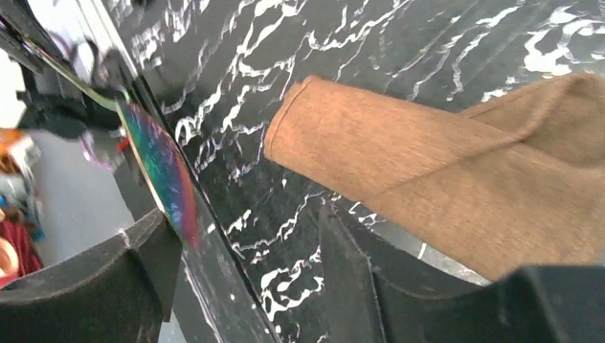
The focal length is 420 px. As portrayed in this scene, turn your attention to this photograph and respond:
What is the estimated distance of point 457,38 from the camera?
12.24 inches

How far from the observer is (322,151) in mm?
343

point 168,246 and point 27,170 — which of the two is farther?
point 27,170

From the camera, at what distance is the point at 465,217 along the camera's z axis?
0.288 m

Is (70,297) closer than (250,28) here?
Yes

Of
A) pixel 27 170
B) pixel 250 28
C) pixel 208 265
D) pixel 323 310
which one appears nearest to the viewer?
pixel 323 310

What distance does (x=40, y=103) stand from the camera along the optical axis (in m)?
0.410

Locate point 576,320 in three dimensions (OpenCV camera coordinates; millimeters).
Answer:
(21, 12, 34)

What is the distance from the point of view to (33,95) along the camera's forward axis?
407mm

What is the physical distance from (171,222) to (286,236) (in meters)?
0.274

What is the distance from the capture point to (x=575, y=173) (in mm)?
236

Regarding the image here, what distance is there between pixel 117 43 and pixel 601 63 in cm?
54.7

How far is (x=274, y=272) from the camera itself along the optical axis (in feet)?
1.334

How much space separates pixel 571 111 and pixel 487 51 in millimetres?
68

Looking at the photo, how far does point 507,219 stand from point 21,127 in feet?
1.543

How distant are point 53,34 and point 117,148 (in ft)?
0.938

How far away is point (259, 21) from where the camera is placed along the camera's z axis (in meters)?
0.415

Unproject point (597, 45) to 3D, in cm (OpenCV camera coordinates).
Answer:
(18.2, -7.8, 26.5)

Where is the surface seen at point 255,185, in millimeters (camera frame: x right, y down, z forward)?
(-49, 14, 420)

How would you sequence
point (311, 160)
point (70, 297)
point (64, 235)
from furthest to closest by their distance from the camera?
point (64, 235) → point (311, 160) → point (70, 297)

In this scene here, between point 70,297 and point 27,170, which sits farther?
point 27,170

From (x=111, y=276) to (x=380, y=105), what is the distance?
0.865 ft

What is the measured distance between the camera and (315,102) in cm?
34.6
